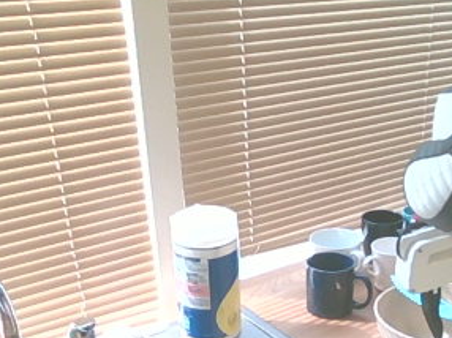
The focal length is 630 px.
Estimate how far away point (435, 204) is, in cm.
64.6
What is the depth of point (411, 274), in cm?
79.9
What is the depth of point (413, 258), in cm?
79.1
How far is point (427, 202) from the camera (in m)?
0.653
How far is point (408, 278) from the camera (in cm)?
80.1
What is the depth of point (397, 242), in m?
0.793
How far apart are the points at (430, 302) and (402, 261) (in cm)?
8.0
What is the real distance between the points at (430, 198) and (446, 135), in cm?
13.2
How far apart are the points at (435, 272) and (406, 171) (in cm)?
18.9
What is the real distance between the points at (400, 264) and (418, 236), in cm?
4.2
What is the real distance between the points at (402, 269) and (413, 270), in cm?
1.4
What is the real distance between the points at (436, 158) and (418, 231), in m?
0.178
